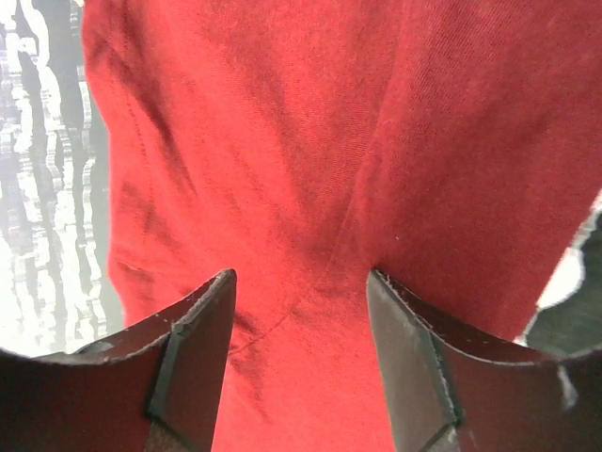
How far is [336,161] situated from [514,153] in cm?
6.0

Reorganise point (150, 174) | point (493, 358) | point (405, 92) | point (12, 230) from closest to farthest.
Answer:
point (493, 358), point (405, 92), point (150, 174), point (12, 230)

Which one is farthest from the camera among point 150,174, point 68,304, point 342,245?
point 68,304

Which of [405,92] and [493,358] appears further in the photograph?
[405,92]

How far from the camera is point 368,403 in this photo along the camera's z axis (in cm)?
17.5

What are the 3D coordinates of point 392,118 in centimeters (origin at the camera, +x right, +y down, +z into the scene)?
(3.0, -3.8, 12.5)

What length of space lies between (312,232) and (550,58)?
0.324 ft

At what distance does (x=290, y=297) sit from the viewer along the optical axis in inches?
6.94

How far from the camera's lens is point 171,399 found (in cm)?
7.9

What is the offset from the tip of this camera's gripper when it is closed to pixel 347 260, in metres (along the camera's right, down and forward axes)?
(0.020, -0.007, 0.005)

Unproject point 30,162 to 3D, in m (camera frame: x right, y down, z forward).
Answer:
(-0.238, -0.059, 0.317)

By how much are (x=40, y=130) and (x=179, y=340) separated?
0.30 m

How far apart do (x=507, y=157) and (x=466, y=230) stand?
0.03 metres

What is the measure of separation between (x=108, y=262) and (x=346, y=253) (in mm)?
181

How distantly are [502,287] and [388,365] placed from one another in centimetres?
4.9

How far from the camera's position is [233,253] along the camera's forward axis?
0.19 metres

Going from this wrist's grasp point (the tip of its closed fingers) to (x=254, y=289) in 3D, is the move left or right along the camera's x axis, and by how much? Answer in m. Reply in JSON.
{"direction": "left", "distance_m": 0.024}

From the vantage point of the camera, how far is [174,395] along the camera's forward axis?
81mm

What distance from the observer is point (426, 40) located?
0.11 meters

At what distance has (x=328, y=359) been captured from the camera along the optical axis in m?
0.18

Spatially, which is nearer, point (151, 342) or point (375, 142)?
point (151, 342)

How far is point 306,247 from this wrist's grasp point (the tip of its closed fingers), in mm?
17

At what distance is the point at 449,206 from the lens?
128 mm

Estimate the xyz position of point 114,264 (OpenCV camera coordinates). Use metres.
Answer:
(-0.129, 0.023, 0.247)

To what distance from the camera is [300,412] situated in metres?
0.20

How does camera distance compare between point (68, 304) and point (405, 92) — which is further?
point (68, 304)

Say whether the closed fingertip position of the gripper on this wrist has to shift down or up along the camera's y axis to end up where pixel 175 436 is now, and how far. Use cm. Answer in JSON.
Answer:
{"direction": "down", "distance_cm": 2.7}
